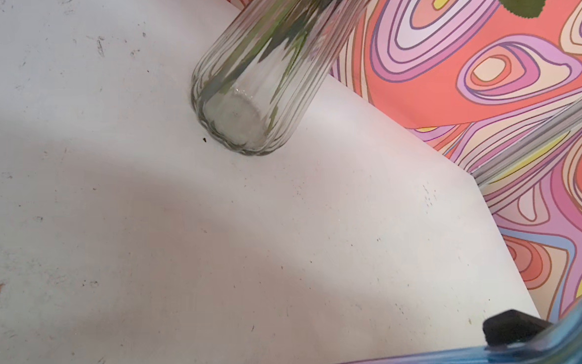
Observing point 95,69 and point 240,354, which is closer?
point 240,354

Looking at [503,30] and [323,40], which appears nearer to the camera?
[323,40]

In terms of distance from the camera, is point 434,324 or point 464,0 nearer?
point 434,324

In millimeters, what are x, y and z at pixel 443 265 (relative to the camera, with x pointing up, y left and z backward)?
(-116, -228, -467)

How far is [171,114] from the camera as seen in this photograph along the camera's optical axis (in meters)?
0.305

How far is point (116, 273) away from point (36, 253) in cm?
3.9

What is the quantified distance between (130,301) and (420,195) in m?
0.468

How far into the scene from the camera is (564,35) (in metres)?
0.600

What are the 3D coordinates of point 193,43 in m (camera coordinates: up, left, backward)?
(0.138, 0.102, -0.384)

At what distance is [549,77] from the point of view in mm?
664

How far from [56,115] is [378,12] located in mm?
488

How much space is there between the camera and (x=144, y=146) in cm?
27.1

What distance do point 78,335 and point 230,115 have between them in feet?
0.624

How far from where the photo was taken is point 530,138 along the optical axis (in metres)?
0.767

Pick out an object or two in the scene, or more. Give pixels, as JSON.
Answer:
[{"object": "clear ribbed vase", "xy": [260, 69]}]

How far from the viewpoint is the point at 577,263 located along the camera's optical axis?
624mm

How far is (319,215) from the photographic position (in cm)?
35.5

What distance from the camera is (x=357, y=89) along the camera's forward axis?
0.656 metres
